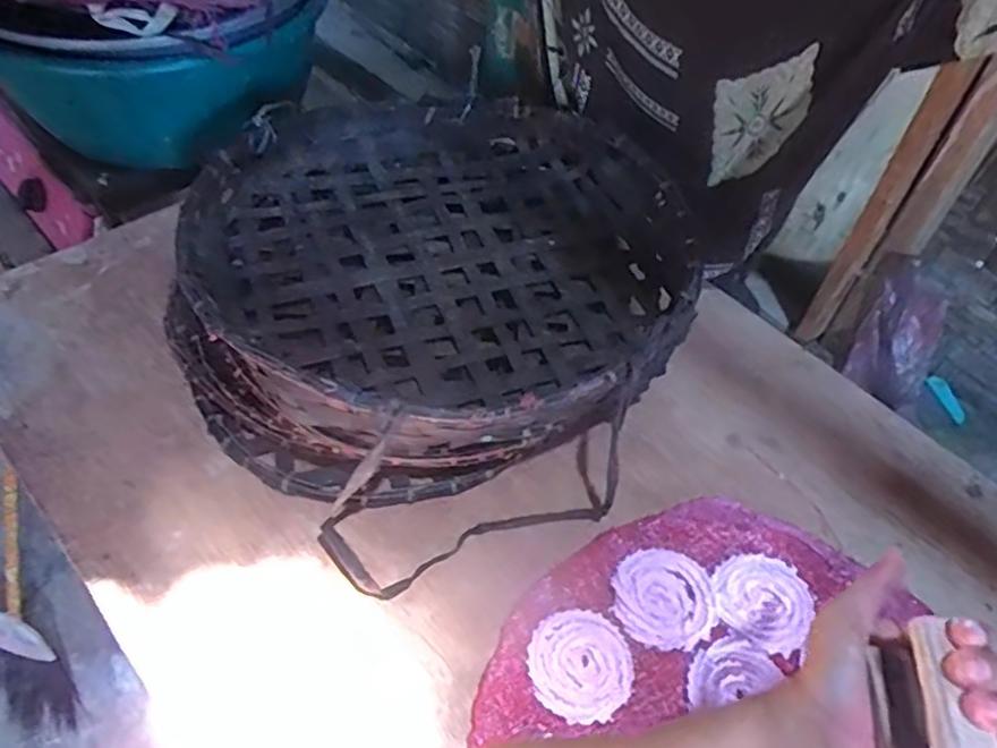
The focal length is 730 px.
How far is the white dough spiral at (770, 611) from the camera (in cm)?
56.1
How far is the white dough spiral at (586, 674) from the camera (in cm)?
52.6
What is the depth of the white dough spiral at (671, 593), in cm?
56.1
